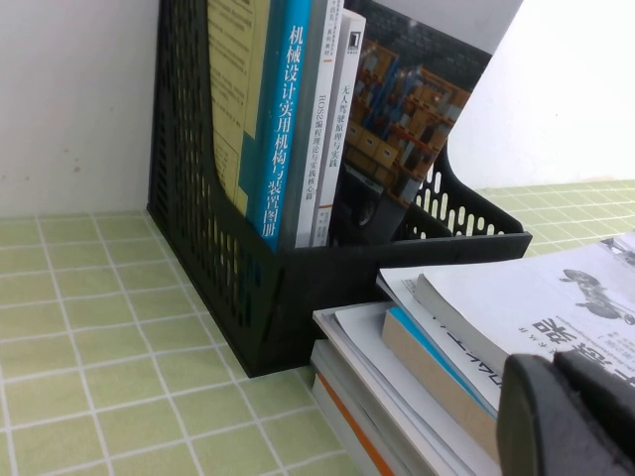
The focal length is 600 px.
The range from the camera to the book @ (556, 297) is 43.8 cm.
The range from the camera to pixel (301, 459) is 39.0 cm.
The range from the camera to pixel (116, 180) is 59.8 cm.
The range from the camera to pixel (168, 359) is 44.3 cm.
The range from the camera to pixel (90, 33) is 51.3 cm.
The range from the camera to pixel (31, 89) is 51.5 cm.
